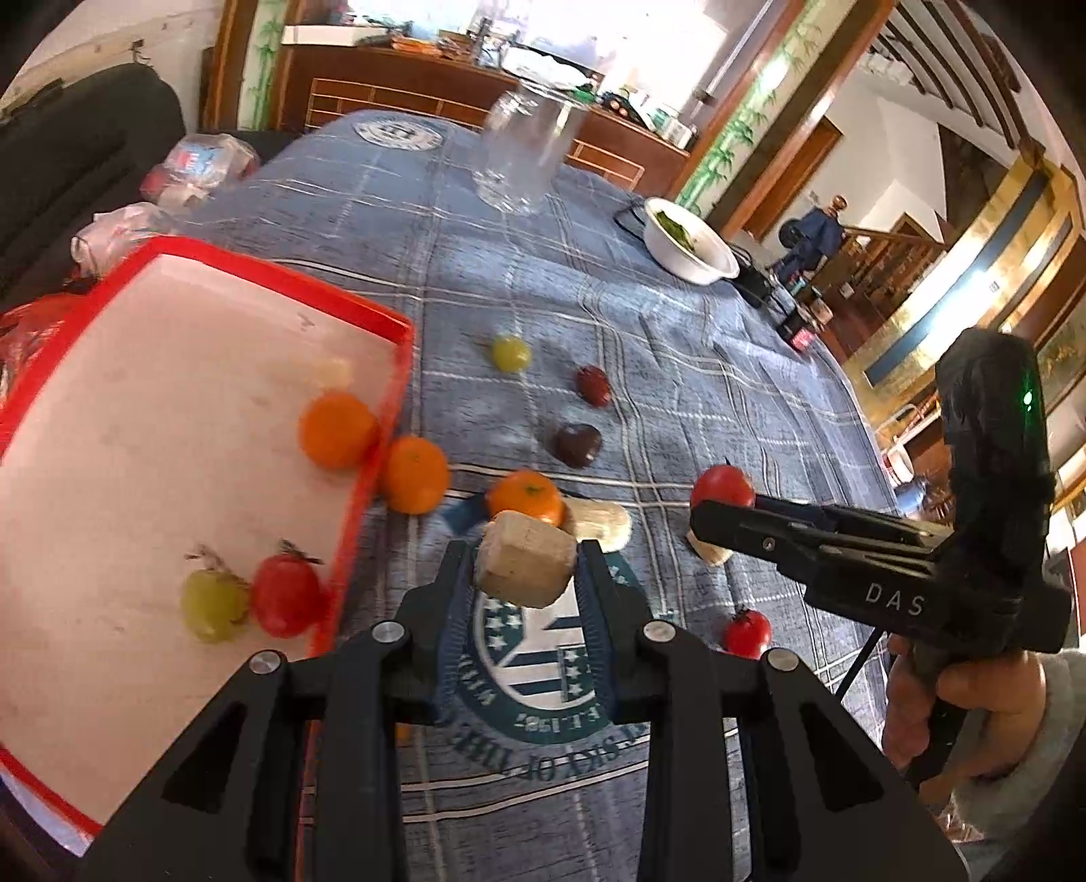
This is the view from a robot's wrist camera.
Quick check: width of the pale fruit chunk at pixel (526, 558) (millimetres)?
Around 27 mm

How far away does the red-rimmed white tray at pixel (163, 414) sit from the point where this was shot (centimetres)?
Around 15.2 cm

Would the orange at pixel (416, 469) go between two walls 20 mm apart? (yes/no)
No

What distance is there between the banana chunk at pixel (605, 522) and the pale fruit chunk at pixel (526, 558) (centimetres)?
Around 10.7 cm

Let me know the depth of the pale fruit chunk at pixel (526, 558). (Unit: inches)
Around 4.3 in

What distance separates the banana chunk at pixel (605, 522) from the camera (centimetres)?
Around 20.6 cm

